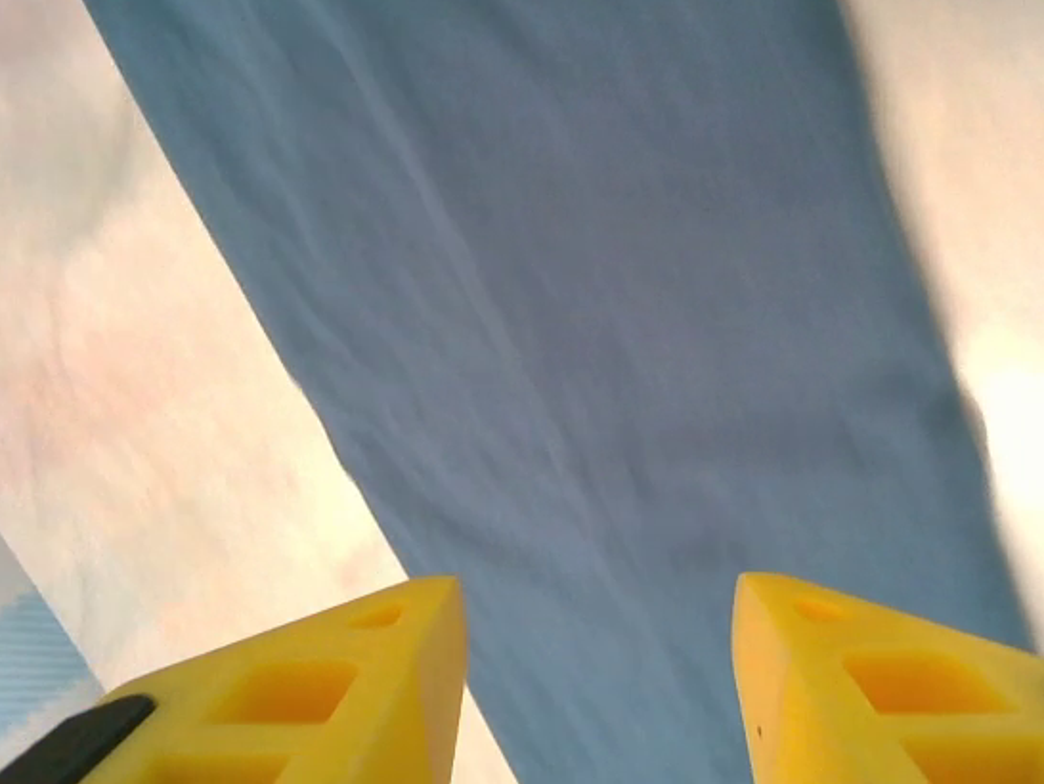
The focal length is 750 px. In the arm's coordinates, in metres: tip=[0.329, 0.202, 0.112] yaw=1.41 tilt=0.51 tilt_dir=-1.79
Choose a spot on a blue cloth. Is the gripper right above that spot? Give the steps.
Blue cloth: pixel (513, 134)
Where the gripper would land: (807, 316)
Offset right in the picture ≈ -0.079 m
Offset up in the picture ≈ 0.036 m
Picture right, in the arm's axes = (cos(yaw), sin(yaw)) = (cos(1.41), sin(1.41)) = (0.160, 0.987)
Picture up, in the arm's axes = (-sin(yaw), cos(yaw)) = (-0.987, 0.160)
Move = offset right × picture right + offset up × picture up = -0.079 × (0.160, 0.987) + 0.036 × (-0.987, 0.160) = (-0.048, -0.072) m
Goal = tip + move = (0.329, 0.202) + (-0.048, -0.072) = (0.281, 0.130) m
Length of the move = √((-0.048)² + (-0.072)²) = 0.087 m
Lined up (within 0.02 m)? 0.087 ≥ 0.02, so no
